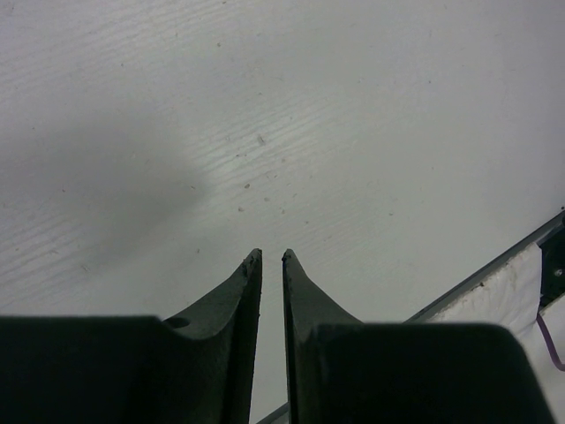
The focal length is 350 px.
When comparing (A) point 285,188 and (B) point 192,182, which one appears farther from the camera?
(A) point 285,188

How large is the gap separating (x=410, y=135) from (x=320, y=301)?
0.20 metres

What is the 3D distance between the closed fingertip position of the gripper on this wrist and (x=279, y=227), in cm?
8.4

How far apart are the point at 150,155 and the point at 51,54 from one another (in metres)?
0.06

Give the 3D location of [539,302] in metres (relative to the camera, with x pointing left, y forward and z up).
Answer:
(-0.303, 0.409, -0.105)

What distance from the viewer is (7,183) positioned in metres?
0.16

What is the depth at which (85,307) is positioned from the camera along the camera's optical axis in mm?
192

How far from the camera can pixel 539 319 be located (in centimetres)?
42.7

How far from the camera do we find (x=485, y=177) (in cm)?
30.7

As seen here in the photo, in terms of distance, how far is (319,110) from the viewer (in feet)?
0.71

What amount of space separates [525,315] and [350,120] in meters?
0.35

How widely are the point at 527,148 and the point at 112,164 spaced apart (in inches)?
13.71

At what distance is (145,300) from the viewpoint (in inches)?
8.09

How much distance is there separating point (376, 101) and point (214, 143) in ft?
0.38

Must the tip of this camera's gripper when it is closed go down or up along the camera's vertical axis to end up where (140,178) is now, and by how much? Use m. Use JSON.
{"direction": "up", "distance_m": 0.044}

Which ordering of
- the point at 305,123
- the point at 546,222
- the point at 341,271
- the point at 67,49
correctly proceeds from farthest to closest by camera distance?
the point at 546,222
the point at 341,271
the point at 305,123
the point at 67,49

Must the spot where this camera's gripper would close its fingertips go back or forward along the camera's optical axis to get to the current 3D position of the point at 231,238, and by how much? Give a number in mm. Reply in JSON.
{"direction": "forward", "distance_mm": 70}

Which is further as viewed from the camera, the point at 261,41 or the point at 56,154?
the point at 261,41

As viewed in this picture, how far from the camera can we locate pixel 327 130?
22.4cm

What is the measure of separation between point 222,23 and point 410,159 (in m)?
0.16

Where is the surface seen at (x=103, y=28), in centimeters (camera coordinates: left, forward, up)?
(8.6, 15.8, 8.6)

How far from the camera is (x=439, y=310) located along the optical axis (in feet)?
1.09

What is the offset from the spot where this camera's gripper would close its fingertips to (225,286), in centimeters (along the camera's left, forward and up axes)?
(1.1, -4.6, 0.3)

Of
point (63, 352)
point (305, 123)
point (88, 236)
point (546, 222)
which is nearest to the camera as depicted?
point (63, 352)

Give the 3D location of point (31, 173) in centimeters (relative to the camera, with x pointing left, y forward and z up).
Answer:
(12.3, 16.3, 2.0)

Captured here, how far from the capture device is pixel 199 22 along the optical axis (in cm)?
17.4

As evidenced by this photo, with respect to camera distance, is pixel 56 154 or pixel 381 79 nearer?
pixel 56 154
